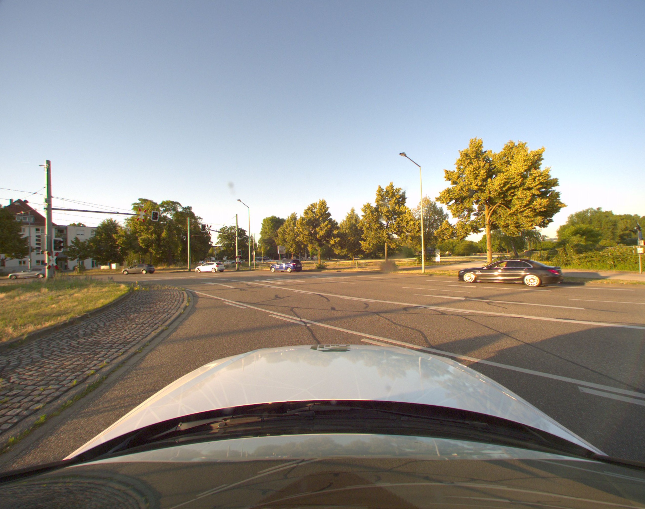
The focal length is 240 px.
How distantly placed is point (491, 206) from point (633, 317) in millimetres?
15602

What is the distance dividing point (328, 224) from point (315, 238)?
2770 mm

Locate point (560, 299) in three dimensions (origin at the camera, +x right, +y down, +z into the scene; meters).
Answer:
(8.26, 1.61, 8.53)

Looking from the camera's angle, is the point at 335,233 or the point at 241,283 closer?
the point at 241,283

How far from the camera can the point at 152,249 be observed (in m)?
38.7

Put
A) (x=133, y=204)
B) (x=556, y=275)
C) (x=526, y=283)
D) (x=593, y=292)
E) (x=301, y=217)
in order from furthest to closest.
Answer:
(x=133, y=204) > (x=301, y=217) > (x=526, y=283) > (x=556, y=275) > (x=593, y=292)

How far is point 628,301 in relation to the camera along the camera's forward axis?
8.04 meters

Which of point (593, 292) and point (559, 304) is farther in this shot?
point (593, 292)

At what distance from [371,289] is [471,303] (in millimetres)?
4428

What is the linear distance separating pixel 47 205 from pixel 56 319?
18245 mm

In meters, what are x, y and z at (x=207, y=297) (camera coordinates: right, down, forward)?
(-4.82, 1.78, 9.75)

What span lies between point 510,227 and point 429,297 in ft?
37.9

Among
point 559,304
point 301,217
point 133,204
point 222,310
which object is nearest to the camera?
point 222,310

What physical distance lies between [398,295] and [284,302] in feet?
14.8

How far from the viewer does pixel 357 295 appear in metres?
9.83

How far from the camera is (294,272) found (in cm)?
2813

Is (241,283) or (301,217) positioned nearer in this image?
(241,283)

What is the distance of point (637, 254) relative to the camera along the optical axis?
62.6 ft

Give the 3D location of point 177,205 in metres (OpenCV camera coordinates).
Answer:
(-30.79, -9.71, 49.80)

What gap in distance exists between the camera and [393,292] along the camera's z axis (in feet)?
34.0

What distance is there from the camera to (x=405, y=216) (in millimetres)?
24277

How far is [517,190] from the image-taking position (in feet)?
50.2

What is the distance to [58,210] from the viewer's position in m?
17.6
